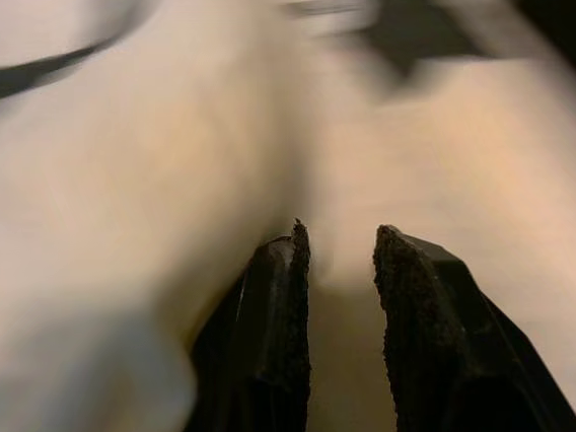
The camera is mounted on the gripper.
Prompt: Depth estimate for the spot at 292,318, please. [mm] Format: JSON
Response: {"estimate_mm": 72}

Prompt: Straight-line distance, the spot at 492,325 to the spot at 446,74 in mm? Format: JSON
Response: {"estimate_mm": 157}

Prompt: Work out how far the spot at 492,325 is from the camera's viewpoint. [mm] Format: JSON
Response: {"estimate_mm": 63}

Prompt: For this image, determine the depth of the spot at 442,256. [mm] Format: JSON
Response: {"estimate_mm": 77}

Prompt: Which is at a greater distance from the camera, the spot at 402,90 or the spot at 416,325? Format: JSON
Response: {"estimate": "spot at 402,90"}

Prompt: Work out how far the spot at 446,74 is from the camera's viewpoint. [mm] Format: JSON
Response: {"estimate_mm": 189}

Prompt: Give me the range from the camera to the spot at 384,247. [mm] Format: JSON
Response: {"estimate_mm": 97}

